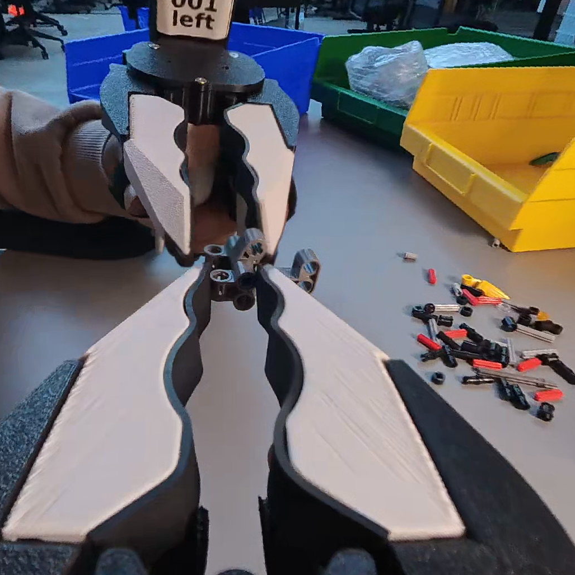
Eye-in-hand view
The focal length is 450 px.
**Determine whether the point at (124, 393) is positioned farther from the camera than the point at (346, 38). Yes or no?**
No.

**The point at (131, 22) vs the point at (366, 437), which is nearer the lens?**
The point at (366, 437) is nearer.

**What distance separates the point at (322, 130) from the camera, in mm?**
Depth: 650 millimeters.

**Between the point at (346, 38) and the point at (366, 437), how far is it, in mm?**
About 696 millimeters.

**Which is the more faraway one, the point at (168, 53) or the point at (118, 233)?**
The point at (118, 233) is more distant.

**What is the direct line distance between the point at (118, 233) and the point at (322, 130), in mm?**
My estimate is 385 millimeters.

